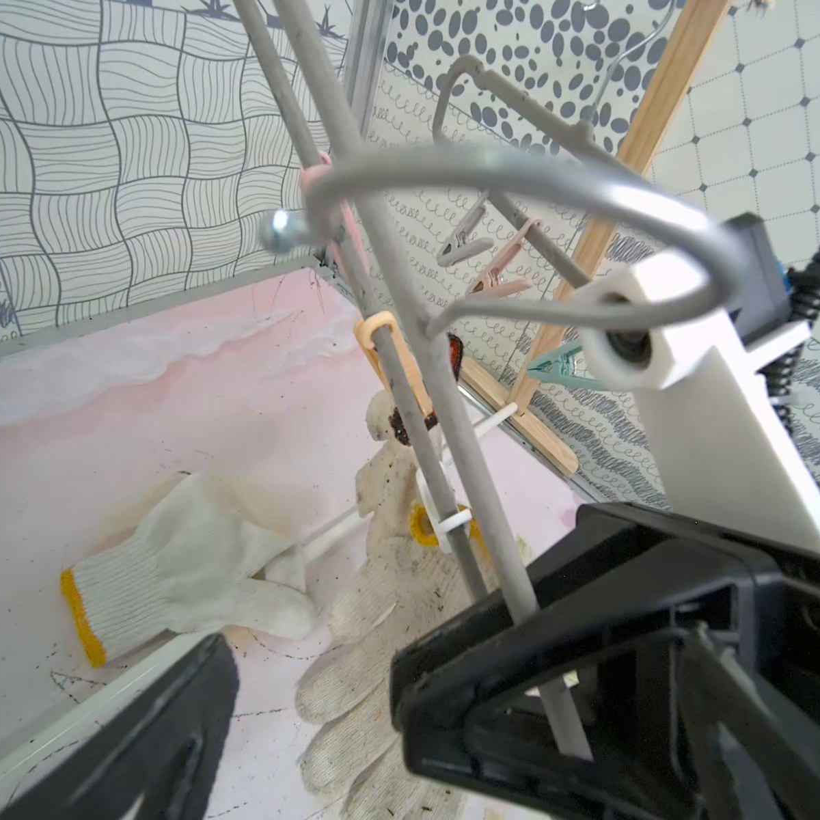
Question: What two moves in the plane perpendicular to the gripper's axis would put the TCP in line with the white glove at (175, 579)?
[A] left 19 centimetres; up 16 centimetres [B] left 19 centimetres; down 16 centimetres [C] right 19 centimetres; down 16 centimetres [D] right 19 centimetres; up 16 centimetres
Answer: B

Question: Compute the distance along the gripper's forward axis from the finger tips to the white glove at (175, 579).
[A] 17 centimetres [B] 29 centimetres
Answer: A

